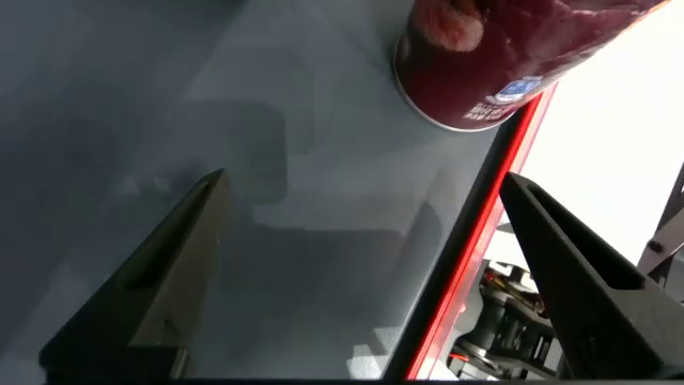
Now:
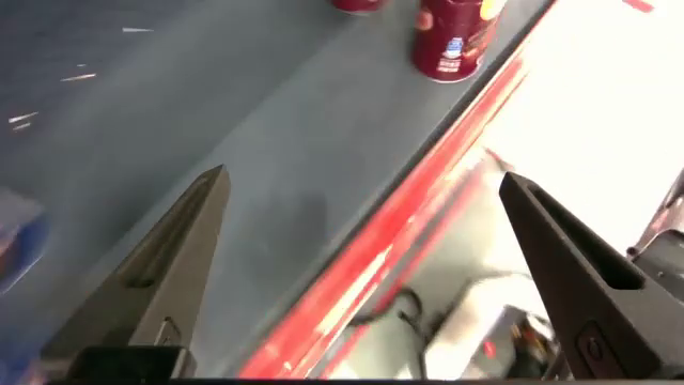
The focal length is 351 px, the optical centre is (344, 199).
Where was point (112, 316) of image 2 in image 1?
on the gripper
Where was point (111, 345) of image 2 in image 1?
on the gripper
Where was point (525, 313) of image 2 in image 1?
[490, 260]
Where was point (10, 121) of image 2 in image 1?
out of view
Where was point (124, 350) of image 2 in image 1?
on the gripper
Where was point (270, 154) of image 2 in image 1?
hidden
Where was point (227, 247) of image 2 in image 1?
out of view
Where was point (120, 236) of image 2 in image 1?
out of view
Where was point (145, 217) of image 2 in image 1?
out of view
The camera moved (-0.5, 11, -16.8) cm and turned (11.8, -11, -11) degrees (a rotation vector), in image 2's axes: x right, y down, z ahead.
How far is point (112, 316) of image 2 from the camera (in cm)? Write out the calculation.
Same point in image 1: it moves with the camera, so can't triangulate
Estimated depth ≈ 7.0 cm
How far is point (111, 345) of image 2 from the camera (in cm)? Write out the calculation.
Same point in image 1: it moves with the camera, so can't triangulate
Estimated depth ≈ 6.4 cm
